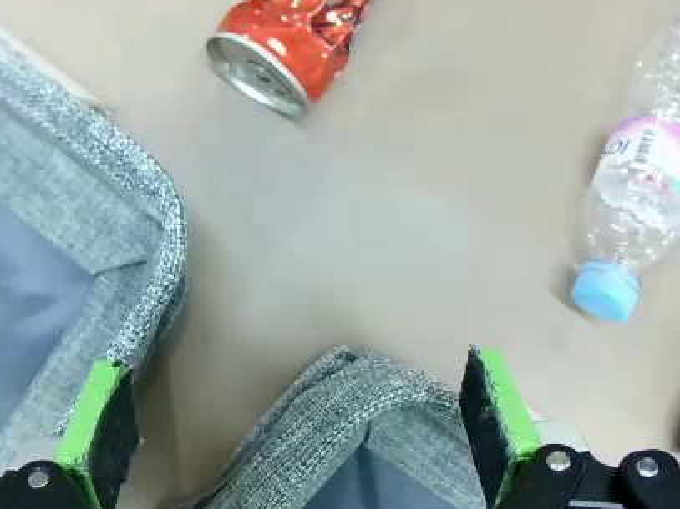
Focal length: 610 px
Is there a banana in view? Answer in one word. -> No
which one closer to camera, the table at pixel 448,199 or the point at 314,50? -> the point at 314,50
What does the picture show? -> A gripper with green and black fingers is above a beige surface holding two grey fabric bins, a crumpled red can and a clear bottle.
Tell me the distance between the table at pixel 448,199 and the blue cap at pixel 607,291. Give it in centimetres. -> 9cm
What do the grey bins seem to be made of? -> Woven fabric
